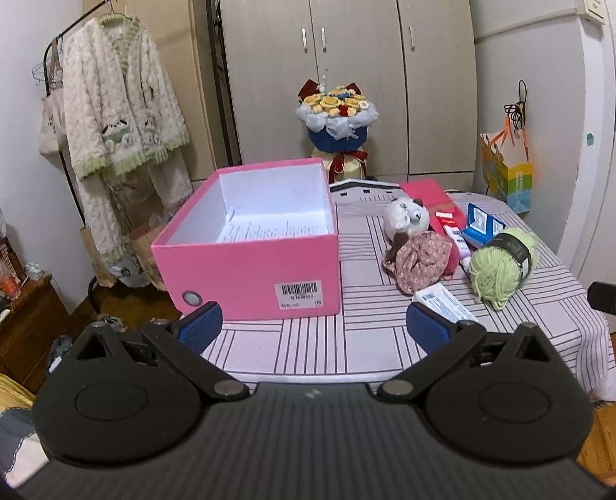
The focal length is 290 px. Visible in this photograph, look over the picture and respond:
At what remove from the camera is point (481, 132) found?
3.509 ft

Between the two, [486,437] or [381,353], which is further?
[381,353]

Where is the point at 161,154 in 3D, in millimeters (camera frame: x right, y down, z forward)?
(-619, -346, 1043)

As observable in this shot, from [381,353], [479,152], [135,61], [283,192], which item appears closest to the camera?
[381,353]

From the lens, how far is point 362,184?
0.689m

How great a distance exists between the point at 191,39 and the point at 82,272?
4.380ft

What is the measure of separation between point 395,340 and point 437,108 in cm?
109.5

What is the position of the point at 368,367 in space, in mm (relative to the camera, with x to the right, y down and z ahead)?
(56, 128, 258)

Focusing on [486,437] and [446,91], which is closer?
[486,437]

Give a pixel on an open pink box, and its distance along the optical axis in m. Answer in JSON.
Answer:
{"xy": [250, 275], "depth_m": 0.295}

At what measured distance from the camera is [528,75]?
63.4cm

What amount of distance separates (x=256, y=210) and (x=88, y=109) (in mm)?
724

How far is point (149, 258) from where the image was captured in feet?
3.538

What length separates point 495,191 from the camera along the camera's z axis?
870 millimetres

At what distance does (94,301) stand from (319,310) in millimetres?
1596

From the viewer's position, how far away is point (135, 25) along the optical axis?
752 mm

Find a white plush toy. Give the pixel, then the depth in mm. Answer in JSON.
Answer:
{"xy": [407, 218], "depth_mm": 402}

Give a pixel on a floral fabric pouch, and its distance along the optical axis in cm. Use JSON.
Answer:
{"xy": [422, 261], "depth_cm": 33.5}

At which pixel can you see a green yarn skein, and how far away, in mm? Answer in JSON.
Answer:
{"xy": [499, 261], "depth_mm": 284}

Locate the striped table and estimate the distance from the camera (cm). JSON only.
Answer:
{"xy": [369, 338], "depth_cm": 29.3}

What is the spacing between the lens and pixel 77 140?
0.662 metres

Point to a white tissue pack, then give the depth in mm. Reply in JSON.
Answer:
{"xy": [442, 302], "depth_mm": 296}

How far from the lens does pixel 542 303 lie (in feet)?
0.938
